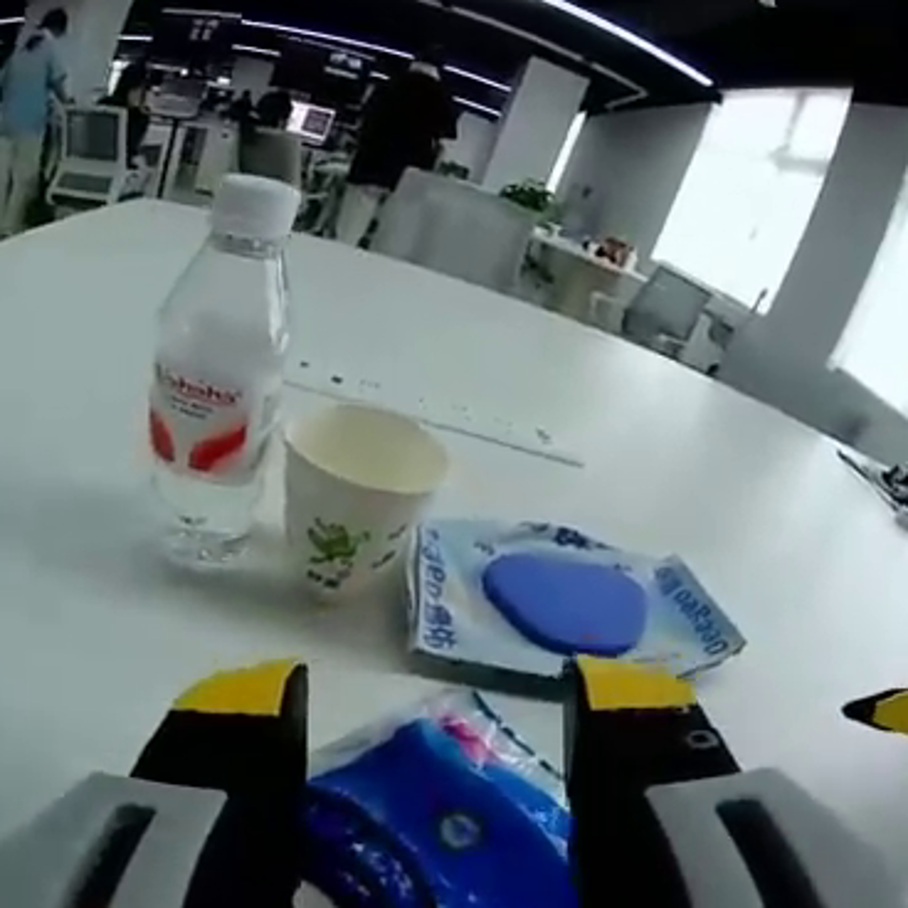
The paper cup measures 6.2 cm across.
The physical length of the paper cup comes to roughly 8.7 cm.
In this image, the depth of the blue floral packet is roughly 13.8 cm.
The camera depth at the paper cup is 20.1 cm.
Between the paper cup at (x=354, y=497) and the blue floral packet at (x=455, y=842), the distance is 13.6 cm.
